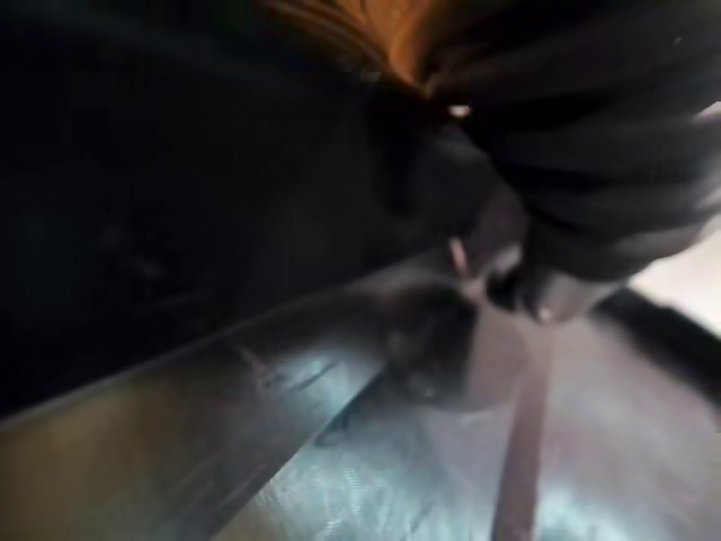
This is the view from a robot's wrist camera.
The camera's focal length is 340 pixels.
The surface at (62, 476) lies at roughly 93 mm from the camera.
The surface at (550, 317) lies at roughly 110 mm from the camera.
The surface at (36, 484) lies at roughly 88 mm from the camera.
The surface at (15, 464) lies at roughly 87 mm from the camera.
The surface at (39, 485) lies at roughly 88 mm from the camera.
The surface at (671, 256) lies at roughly 87 mm from the camera.
